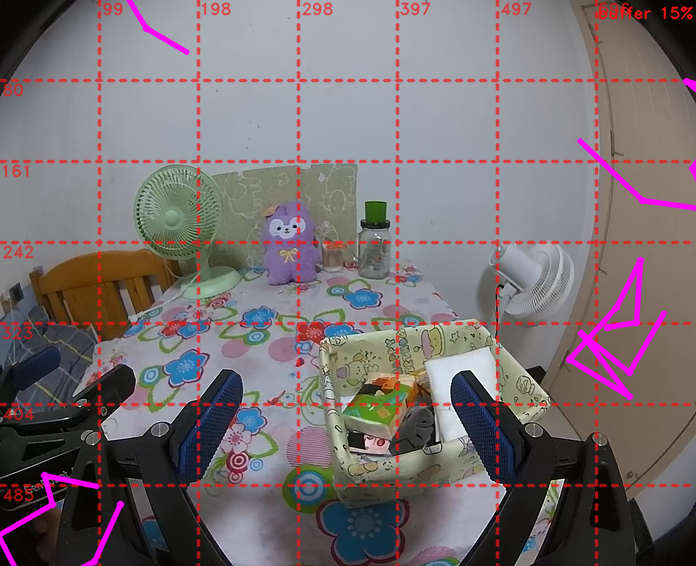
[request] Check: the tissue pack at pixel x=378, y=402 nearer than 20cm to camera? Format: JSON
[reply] {"value": false}
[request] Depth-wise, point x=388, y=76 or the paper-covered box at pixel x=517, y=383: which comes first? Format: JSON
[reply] {"value": "paper-covered box at pixel x=517, y=383"}
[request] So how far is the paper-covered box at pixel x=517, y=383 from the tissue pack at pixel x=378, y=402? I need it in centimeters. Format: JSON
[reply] {"value_cm": 14.6}
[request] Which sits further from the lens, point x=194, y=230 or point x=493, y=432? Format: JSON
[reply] {"value": "point x=194, y=230"}
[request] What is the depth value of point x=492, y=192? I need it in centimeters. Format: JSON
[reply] {"value_cm": 73.0}
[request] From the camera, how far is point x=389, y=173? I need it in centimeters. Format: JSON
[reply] {"value_cm": 69.1}
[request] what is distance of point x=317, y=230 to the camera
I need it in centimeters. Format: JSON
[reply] {"value_cm": 74.7}
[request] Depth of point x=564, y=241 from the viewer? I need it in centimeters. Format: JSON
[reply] {"value_cm": 82.4}
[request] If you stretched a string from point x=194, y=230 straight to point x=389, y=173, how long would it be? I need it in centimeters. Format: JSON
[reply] {"value_cm": 52.7}
